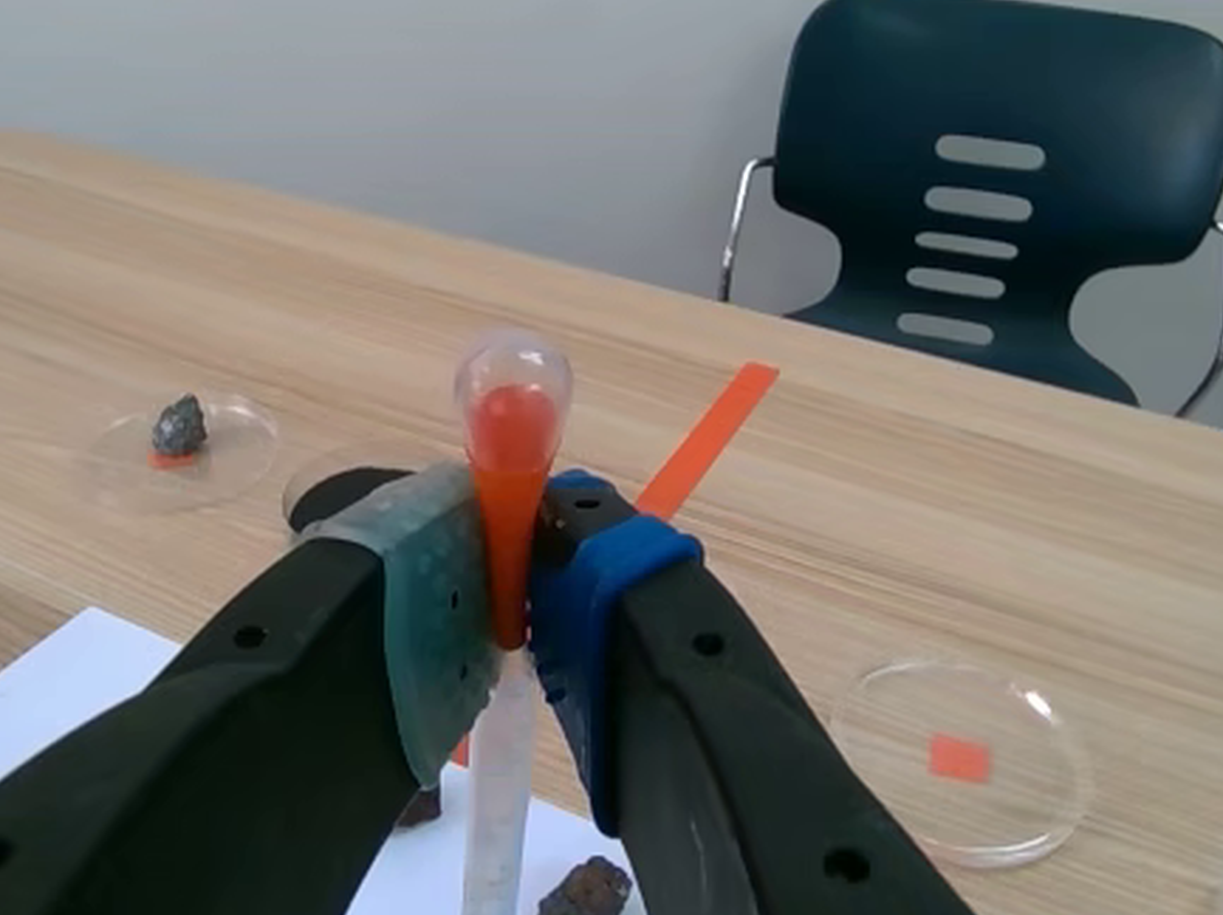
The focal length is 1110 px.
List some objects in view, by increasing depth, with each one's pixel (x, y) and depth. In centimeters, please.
- blue plastic object: [571, 605], 10.7 cm
- brown rock: [425, 806], 36.7 cm
- clear petri dish: [973, 763], 40.1 cm
- orange strip: [956, 758], 40.3 cm
- black round object: [331, 495], 50.6 cm
- clear petri dish: [117, 467], 51.6 cm
- gray rock: [182, 427], 51.7 cm
- orange strip: [670, 487], 53.0 cm
- clear petri dish: [391, 456], 53.7 cm

